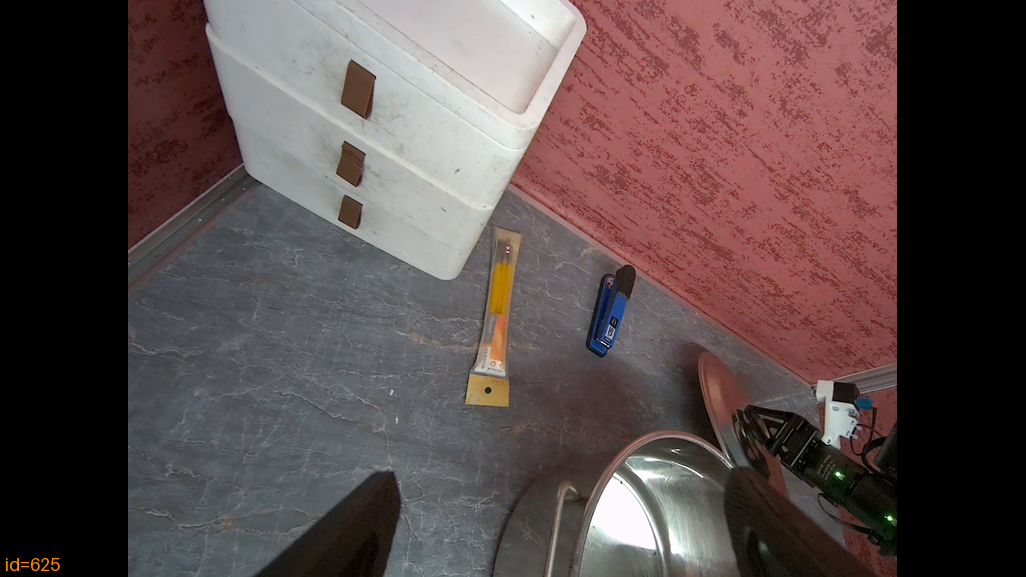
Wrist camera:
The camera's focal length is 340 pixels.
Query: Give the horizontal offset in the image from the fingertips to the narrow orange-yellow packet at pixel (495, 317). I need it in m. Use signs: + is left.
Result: 0.090
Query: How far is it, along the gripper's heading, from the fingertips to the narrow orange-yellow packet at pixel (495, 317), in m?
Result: 0.338
